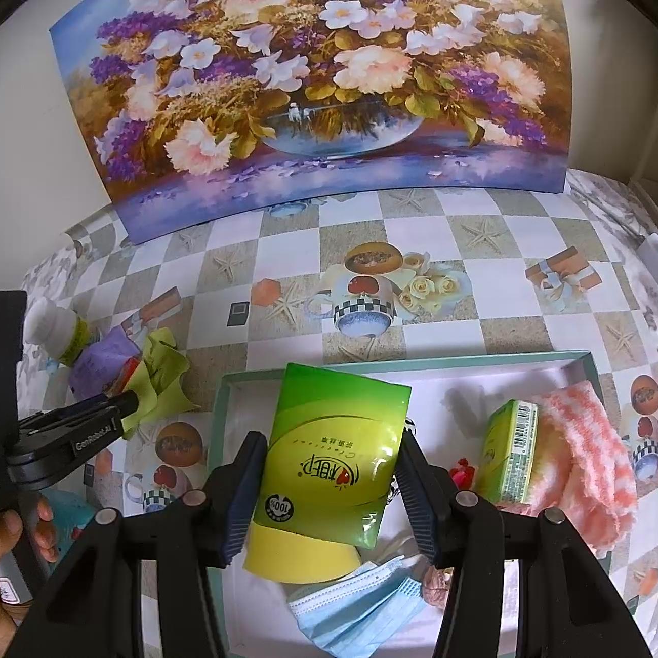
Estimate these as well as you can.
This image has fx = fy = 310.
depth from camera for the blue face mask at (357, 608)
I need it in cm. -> 15.5 cm
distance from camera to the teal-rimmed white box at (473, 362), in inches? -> 8.0 in
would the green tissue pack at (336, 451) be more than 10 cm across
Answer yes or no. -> No
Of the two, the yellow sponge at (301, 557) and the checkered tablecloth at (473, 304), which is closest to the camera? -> The yellow sponge
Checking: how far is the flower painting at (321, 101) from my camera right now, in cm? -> 23.5 cm
